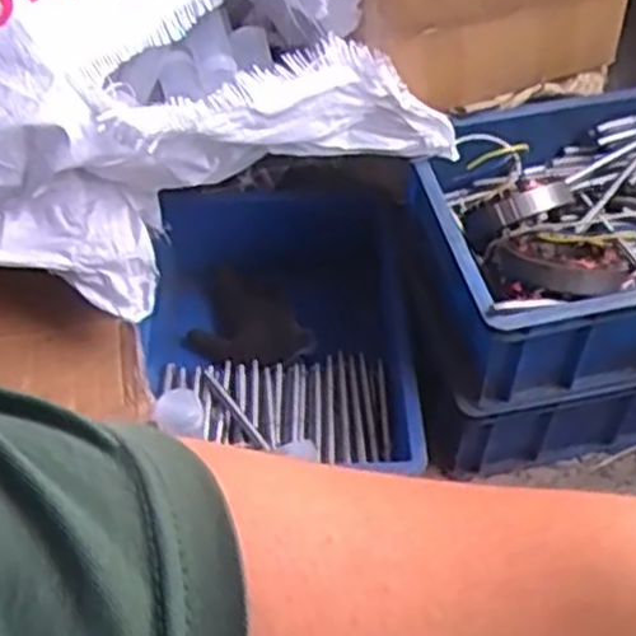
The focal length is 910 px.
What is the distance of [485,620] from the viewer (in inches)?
7.54

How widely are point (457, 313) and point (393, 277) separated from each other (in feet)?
0.311

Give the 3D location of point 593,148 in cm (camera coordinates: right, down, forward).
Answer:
(32.4, -20.0, 106.3)

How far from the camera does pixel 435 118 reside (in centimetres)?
96.5

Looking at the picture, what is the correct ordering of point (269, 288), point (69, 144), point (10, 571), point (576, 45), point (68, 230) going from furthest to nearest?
point (269, 288), point (576, 45), point (68, 230), point (69, 144), point (10, 571)

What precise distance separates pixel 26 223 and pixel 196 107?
0.221 metres

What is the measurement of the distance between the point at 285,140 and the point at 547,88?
0.361 meters

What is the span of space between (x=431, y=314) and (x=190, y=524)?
1.021 m

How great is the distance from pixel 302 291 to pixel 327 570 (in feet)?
3.351

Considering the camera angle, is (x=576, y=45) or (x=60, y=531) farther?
(x=576, y=45)

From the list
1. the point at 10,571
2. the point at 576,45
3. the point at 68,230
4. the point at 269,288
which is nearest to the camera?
the point at 10,571

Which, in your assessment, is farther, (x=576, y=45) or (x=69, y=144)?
(x=576, y=45)

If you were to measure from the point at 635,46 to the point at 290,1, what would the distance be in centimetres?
110.7

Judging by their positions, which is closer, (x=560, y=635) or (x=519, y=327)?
(x=560, y=635)

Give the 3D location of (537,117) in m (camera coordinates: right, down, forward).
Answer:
(0.256, -0.234, 1.053)

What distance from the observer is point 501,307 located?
0.845 m

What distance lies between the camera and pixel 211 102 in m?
0.814

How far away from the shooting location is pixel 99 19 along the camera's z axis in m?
0.911

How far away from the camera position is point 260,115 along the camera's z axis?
838 mm

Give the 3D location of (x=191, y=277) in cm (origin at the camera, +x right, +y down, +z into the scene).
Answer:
(-16.8, -5.4, 121.0)

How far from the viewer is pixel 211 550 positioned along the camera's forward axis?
0.654 ft

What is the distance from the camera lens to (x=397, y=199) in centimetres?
113.2

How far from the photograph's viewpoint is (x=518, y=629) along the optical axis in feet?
0.624
